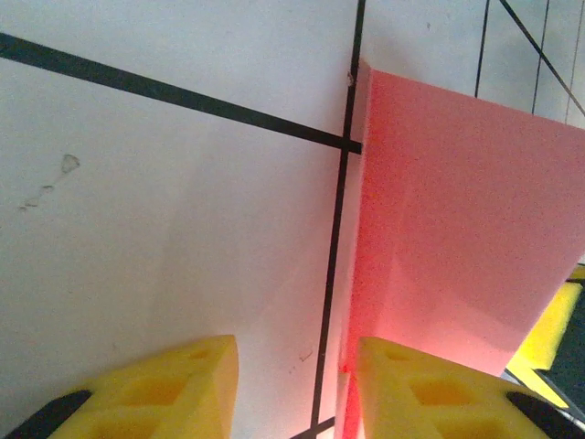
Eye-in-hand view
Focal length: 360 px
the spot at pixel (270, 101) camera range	9.7 centimeters
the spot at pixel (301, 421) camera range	12.1 centimeters
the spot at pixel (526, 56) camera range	23.2 centimeters
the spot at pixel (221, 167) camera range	9.0 centimeters
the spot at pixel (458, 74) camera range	17.0 centimeters
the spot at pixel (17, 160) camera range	6.2 centimeters
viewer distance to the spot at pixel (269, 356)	10.8 centimeters
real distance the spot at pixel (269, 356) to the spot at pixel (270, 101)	7.3 centimeters
